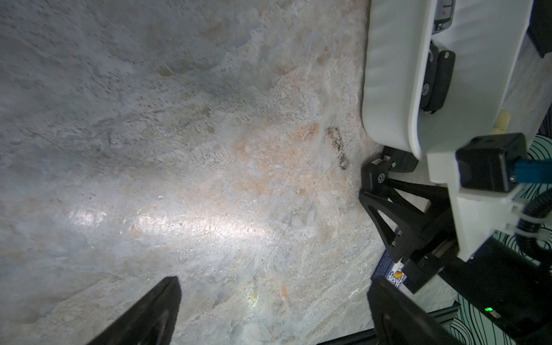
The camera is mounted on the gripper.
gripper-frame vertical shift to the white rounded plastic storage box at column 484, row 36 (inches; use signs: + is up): 4.7
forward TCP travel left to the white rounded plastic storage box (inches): 7.6
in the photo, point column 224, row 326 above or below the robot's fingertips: below
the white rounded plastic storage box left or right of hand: right
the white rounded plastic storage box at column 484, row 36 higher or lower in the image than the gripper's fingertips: higher
